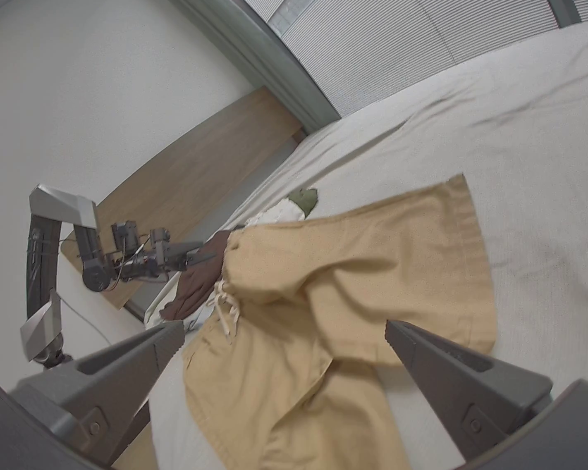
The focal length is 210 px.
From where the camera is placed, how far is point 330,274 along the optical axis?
0.237 m

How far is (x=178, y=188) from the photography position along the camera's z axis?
92.8cm

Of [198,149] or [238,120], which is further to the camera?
[238,120]

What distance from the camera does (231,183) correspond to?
1.077 m

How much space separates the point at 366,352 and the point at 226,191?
103.6 centimetres

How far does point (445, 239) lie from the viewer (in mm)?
210

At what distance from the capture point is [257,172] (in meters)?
1.216

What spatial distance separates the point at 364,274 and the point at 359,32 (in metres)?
1.256

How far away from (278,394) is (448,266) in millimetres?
224

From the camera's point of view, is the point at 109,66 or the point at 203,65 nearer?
the point at 109,66

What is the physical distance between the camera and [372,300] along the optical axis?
194 mm

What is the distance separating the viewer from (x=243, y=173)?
111.6cm

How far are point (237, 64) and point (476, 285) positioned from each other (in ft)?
5.466

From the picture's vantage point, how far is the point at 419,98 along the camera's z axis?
0.578 meters

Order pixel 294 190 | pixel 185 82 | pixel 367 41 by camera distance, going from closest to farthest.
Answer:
pixel 294 190
pixel 367 41
pixel 185 82

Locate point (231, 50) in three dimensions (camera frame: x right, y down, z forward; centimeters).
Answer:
(-40.8, -121.7, 108.1)

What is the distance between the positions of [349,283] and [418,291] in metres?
0.070

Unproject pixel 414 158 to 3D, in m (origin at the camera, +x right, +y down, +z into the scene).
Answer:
(0.233, -0.142, 0.365)

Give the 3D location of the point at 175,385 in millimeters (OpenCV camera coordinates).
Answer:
(-217, 289, 324)

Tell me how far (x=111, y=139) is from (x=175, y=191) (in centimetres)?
44.1

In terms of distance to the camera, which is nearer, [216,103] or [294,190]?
[294,190]

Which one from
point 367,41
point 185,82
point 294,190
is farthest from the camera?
point 185,82

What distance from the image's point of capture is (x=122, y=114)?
0.792 meters
